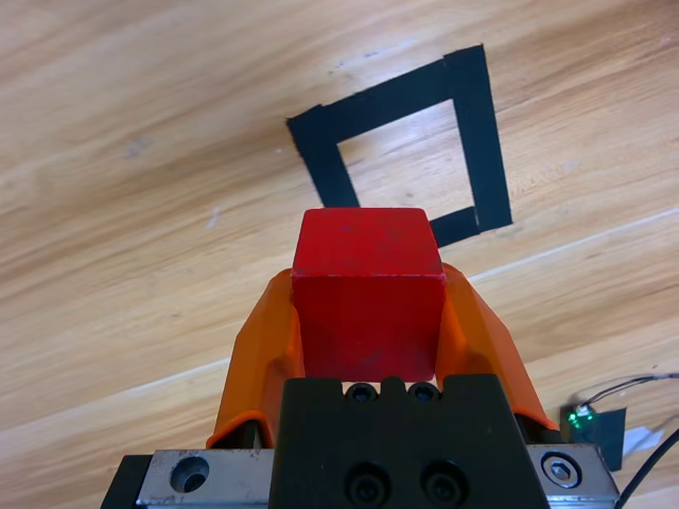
- Which object has the greater depth, point (512, 373) or point (172, 241)?
- point (172, 241)
- I want to know how far point (518, 157) is from the camera. (in millimeters)
- 228 millimetres
- From point (219, 105), how far is point (512, 373)? (in millimeters)
- 180 millimetres
- What's the z-distance of point (185, 218) from the camera? (in millimeters)
- 233 millimetres
